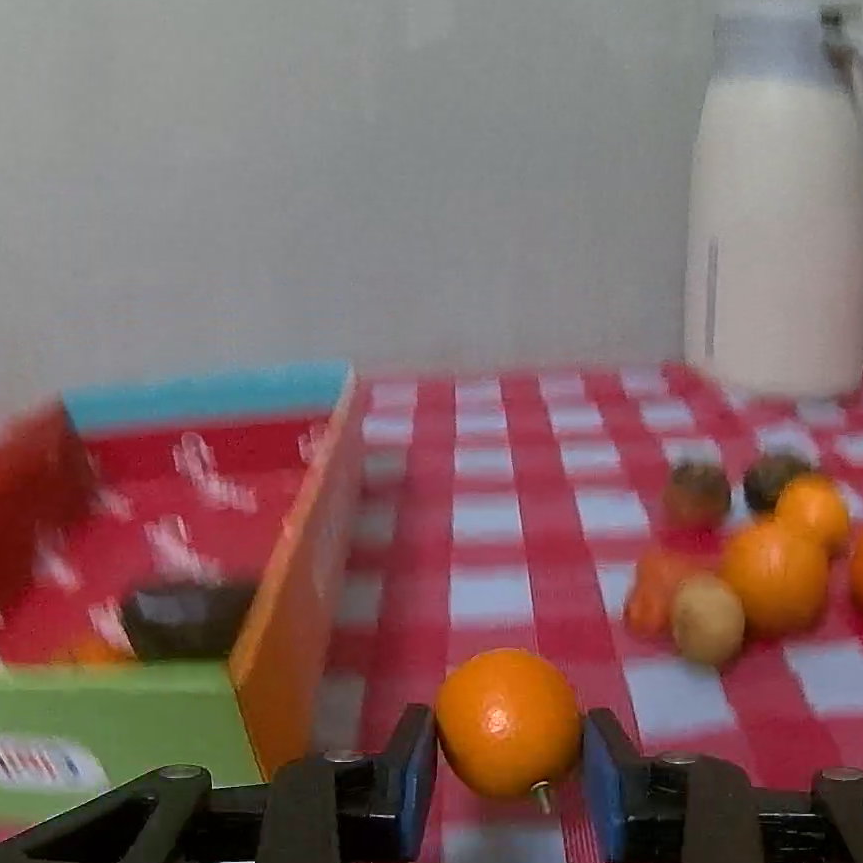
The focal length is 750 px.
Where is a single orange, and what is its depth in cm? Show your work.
Pixel: (509, 722)
Opposite edges: (478, 655), (538, 786)
Span in pixels = √((538 − 478)² + (786 − 655)²) = 144 px
True span ≈ 2.9 cm
Distance from the camera = focal length × true span ÷ span in pixels = 750 × 2.9 ÷ 144 = 15.1 cm
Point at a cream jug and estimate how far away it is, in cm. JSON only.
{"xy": [787, 205], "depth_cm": 39.3}
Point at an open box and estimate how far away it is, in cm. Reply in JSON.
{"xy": [282, 595], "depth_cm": 18.0}
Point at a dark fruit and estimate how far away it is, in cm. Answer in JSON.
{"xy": [182, 620], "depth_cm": 17.4}
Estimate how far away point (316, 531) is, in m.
0.23
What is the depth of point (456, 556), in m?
0.30
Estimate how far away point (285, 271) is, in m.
0.53
